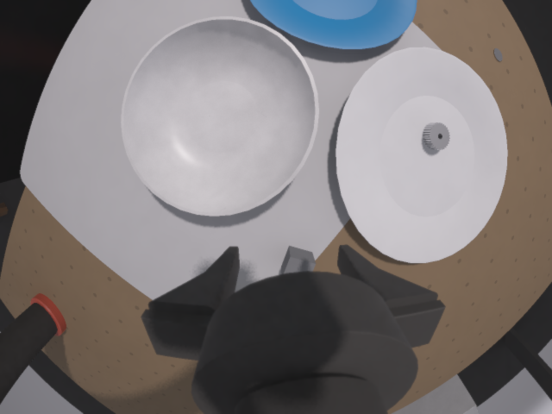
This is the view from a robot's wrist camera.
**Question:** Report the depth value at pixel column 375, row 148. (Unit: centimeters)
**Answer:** 22.5

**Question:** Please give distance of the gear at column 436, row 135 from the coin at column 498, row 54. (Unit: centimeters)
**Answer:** 18.7

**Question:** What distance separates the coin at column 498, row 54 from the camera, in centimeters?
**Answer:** 18.8

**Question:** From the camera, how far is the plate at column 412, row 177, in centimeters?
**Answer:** 23.4

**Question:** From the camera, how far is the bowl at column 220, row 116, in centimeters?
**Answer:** 22.0

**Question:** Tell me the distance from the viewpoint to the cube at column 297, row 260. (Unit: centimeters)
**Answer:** 23.4

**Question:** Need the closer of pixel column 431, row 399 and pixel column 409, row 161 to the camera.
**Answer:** pixel column 409, row 161

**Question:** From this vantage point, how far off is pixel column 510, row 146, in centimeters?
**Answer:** 22.3

